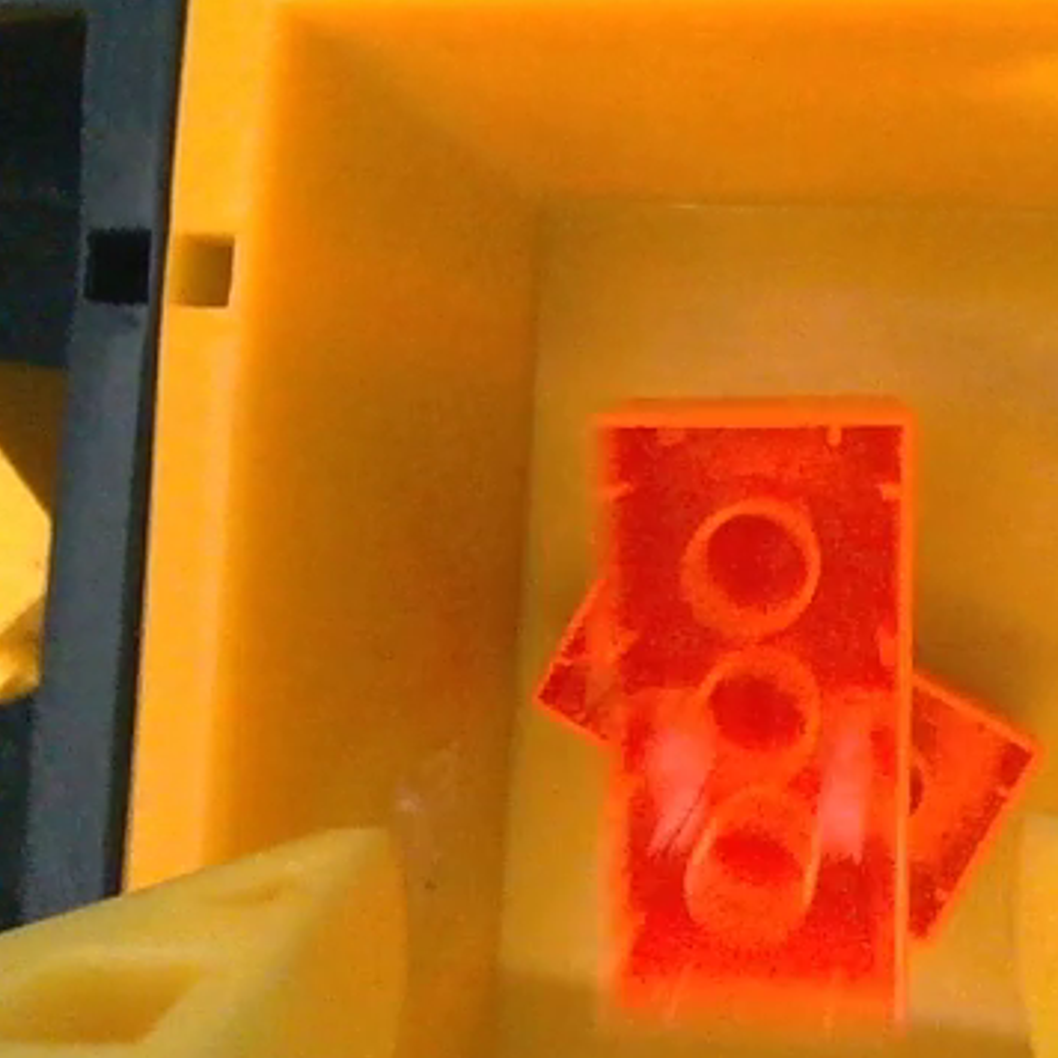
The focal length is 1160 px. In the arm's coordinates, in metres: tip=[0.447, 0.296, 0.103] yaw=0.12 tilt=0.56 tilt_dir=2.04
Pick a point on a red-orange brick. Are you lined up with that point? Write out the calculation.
Red-orange brick: at (753, 676)
Going straight down, the gripper lands at: (770, 788)
Offset right in the picture ≈ -0.002 m
Offset up in the picture ≈ 0.012 m
Picture right, in the arm's axes = (cos(yaw), sin(yaw)) = (cos(0.12), sin(0.12)) = (0.993, 0.120)
Picture up, in the arm's axes = (-sin(yaw), cos(yaw)) = (-0.120, 0.993)
Move = offset right × picture right + offset up × picture up = -0.002 × (0.993, 0.120) + 0.012 × (-0.120, 0.993) = (-0.003, 0.012) m
Target = tip + move = (0.447, 0.296) + (-0.003, 0.012) = (0.444, 0.308) m
Distance to move = √((-0.003)² + 0.012²) = 0.012 m
Lined up (within 0.02 m)? 0.012 < 0.02, so yes
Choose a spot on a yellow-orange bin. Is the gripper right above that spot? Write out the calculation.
Yellow-orange bin: at (370, 319)
Going straight down, the gripper lands at: (770, 788)
Offset right in the picture ≈ -0.040 m
Offset up in the picture ≈ 0.051 m
Picture right, in the arm's axes = (cos(yaw), sin(yaw)) = (cos(0.12), sin(0.12)) = (0.993, 0.120)
Picture up, in the arm's axes = (-sin(yaw), cos(yaw)) = (-0.120, 0.993)
Move = offset right × picture right + offset up × picture up = -0.040 × (0.993, 0.120) + 0.051 × (-0.120, 0.993) = (-0.046, 0.046) m
Target = tip + move = (0.447, 0.296) + (-0.046, 0.046) = (0.401, 0.342) m
Distance to move = √((-0.046)² + 0.046²) = 0.065 m
Lined up (within 0.02 m)? 0.065 ≥ 0.02, so no
